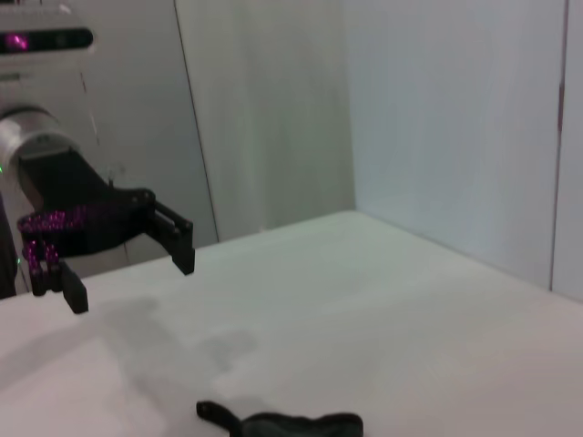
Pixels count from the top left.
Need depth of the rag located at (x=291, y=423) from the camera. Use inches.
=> 15.5
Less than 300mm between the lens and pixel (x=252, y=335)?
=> no
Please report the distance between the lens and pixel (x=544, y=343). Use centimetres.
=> 51.7
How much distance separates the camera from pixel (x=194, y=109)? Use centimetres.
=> 206.2
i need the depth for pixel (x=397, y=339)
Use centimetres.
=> 54.7
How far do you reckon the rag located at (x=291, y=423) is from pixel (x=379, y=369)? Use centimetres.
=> 13.1
